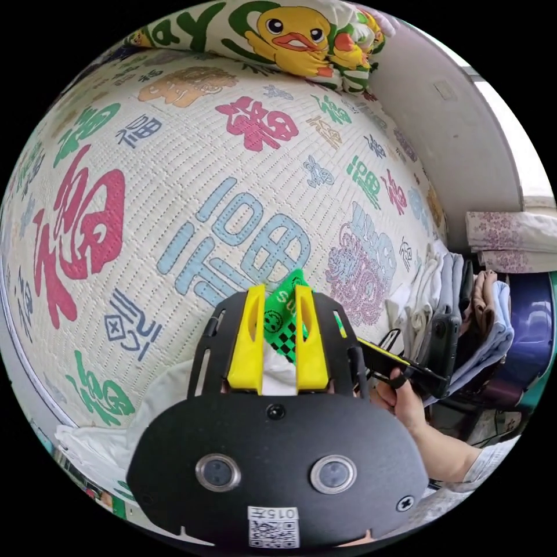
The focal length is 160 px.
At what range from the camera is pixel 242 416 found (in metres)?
0.044

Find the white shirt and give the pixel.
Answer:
(116, 429)

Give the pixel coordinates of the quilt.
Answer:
(173,173)
